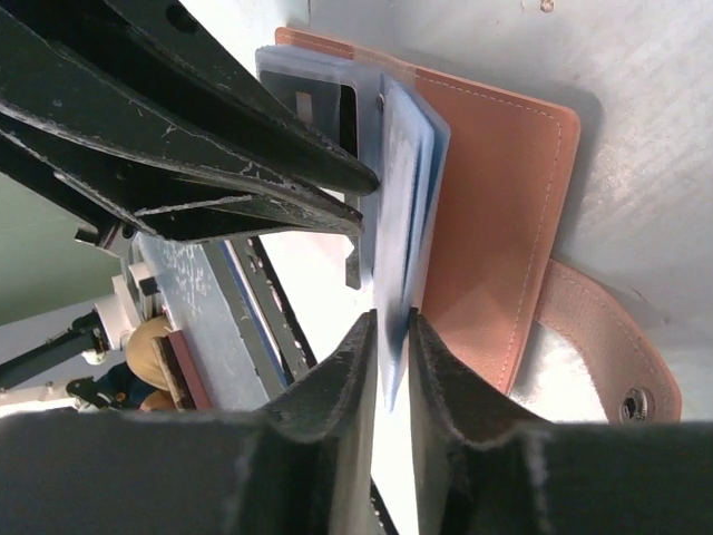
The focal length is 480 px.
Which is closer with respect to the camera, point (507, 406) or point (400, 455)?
point (507, 406)

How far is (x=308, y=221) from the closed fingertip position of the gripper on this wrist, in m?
0.049

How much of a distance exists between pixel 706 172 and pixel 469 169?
64 millimetres

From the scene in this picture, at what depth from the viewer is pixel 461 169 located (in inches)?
5.69

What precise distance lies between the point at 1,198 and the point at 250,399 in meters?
1.382

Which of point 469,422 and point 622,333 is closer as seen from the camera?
point 469,422

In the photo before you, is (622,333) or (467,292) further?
(467,292)

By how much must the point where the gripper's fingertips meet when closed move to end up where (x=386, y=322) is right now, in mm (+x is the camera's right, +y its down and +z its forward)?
(-2, 1, 3)

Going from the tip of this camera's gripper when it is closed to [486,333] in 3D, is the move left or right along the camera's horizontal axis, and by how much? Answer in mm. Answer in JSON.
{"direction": "right", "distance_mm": 31}

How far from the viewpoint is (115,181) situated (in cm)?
16.6

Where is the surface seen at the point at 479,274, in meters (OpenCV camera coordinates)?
(0.039, 0.002, 0.150)

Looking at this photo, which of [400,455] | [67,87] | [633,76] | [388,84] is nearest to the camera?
[633,76]

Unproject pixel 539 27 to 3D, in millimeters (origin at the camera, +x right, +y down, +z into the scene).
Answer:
(45, -59, 114)

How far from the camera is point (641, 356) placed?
11.2cm

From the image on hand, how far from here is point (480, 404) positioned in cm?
8.0

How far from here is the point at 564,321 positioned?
132mm

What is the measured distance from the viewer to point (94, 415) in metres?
0.035

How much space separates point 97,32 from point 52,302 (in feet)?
7.155

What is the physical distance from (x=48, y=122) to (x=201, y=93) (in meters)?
0.042

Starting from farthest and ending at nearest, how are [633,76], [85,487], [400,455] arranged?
[400,455] → [633,76] → [85,487]

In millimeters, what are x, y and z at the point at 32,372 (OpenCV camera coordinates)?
(-590, 193, 927)

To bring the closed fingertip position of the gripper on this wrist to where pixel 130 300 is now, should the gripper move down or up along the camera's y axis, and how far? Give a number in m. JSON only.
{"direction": "down", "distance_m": 0.052}

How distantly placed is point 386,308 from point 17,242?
186.4cm

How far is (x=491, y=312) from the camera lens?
15.0cm

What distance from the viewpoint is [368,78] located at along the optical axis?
164 mm

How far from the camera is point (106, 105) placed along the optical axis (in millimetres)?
134

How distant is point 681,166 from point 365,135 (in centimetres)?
10.2
